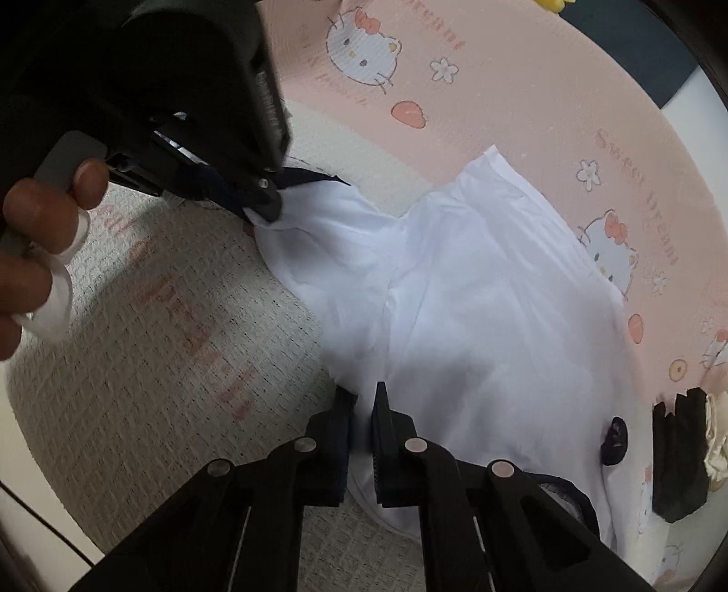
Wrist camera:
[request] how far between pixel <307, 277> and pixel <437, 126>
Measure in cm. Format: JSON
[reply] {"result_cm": 42}
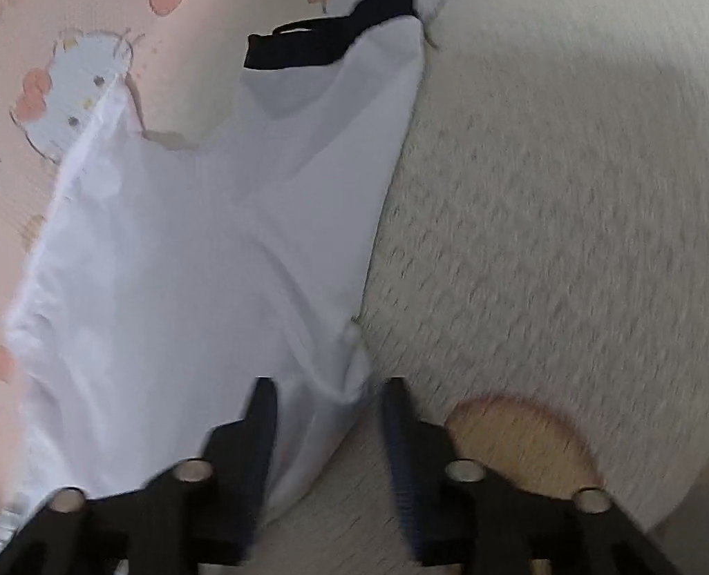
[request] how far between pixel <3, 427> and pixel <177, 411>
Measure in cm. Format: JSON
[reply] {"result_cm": 59}
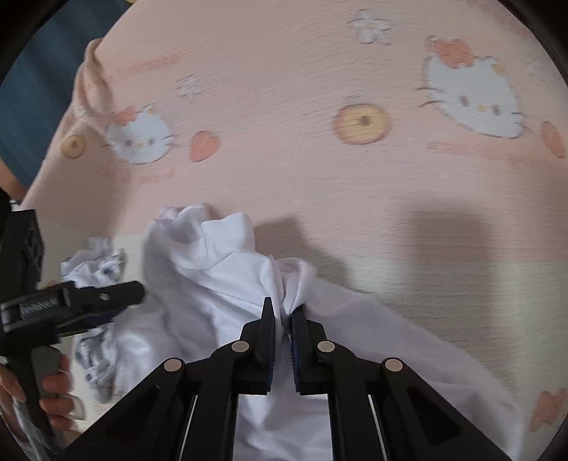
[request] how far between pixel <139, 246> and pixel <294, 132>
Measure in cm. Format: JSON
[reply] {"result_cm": 28}
